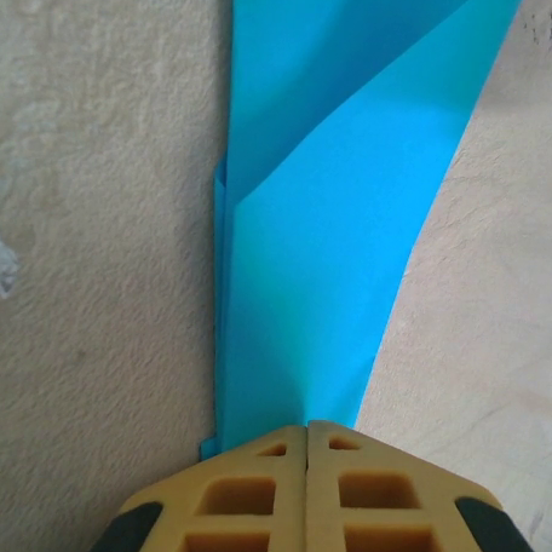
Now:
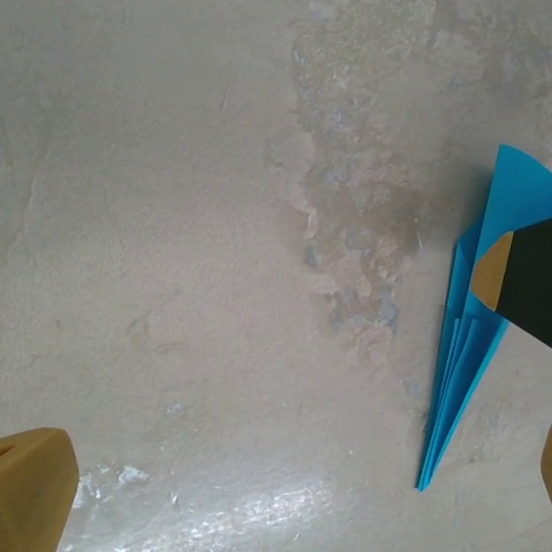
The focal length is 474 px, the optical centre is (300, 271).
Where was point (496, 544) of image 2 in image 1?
out of view
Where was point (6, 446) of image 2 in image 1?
on the gripper
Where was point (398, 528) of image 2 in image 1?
out of view
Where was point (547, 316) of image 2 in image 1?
moved
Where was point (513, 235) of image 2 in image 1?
moved
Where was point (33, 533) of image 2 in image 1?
on the gripper
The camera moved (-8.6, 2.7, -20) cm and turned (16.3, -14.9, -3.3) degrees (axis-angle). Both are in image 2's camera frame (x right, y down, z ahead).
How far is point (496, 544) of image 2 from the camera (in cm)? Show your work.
In image 1: out of view, so can't triangulate
Estimated depth ≈ 28.6 cm
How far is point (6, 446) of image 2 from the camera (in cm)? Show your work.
In image 1: it moves with the camera, so can't triangulate
Estimated depth ≈ 8.3 cm
